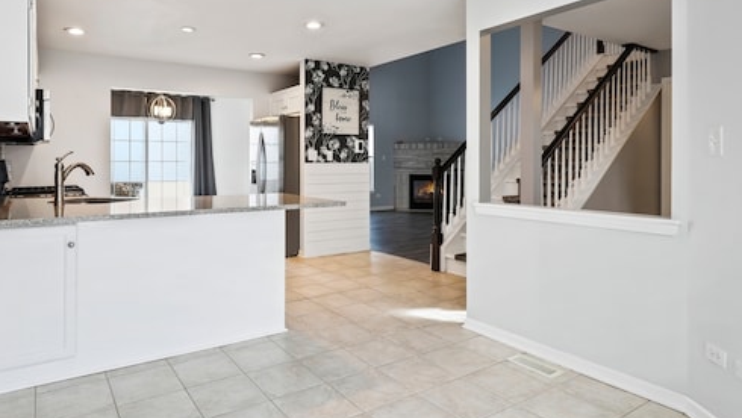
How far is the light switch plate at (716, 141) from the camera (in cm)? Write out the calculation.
Opposite edges: (717, 126), (717, 155)
Actual span ≈ 13.3 cm
Span in the image = 155 − 126 = 29 px
Focal length ≈ 470 px
Distance from the camera = focal length × actual span / span in the image = 470 × 13.3 / 29 = 215.6 cm
